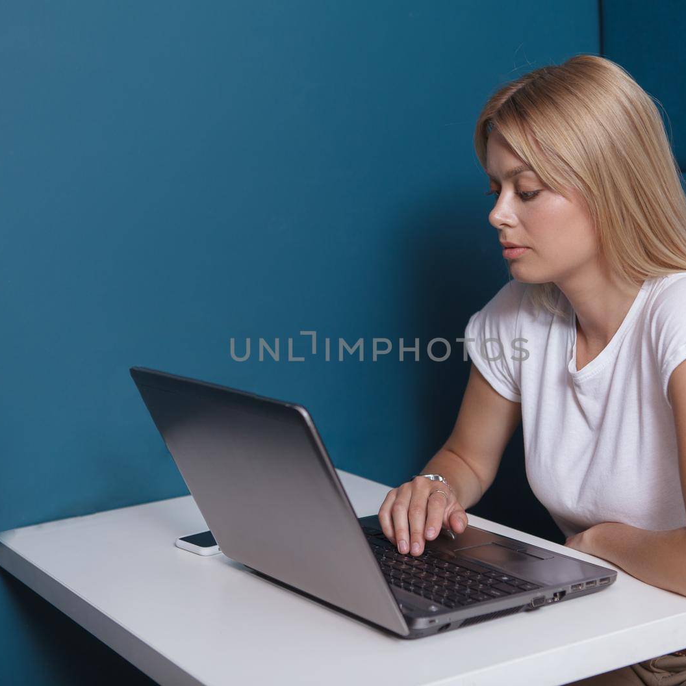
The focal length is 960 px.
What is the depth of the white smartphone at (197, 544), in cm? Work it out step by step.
Edges: (176, 546), (213, 537)
Physical span across the view ≈ 4.8 cm
Span in the image = √((213 − 176)² + (546 − 537)²) = 38 px
Depth = focal length × physical span ÷ span in the image = 960 × 4.8 ÷ 38 = 121.3 cm
